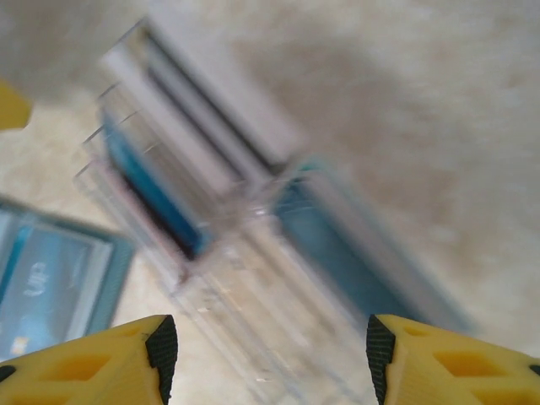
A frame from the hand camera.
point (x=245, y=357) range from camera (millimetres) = 226
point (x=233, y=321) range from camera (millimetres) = 229
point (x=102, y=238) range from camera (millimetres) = 233
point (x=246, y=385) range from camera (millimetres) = 224
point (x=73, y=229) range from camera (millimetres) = 235
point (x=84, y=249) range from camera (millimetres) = 224
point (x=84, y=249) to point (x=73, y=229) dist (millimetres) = 22
